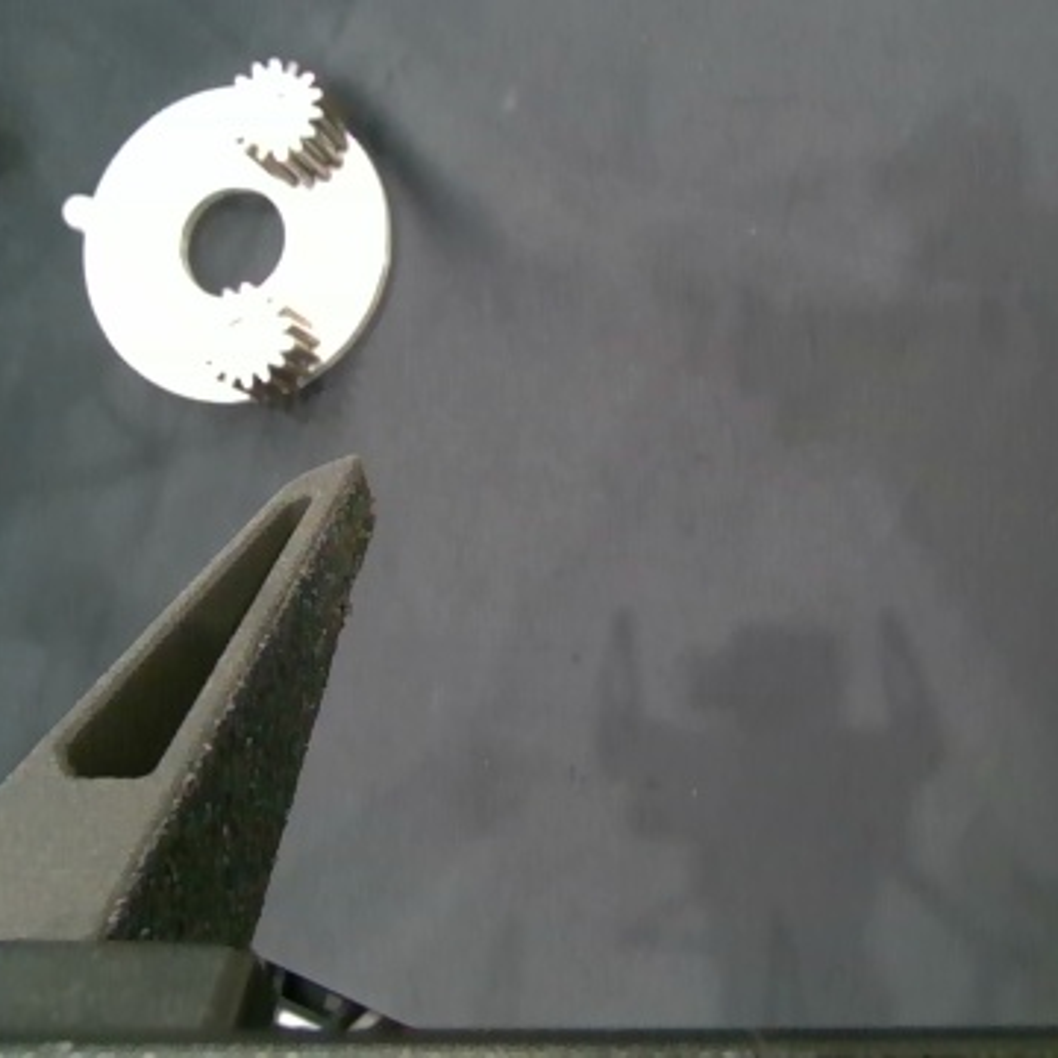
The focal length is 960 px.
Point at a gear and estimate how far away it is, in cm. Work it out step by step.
Position in the image: (295, 142)
Opposite edges: (244, 149), (325, 101)
Span in the image = sqrt((325 - 244)^2 + (149 - 101)^2) = 94 px
Physical span: about 3.8 cm
Depth = focal length * physical span / span in the image = 960 * 3.8 / 94 = 38.8 cm
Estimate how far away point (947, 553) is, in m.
0.372
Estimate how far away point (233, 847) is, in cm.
8.6
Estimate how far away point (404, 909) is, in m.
0.390
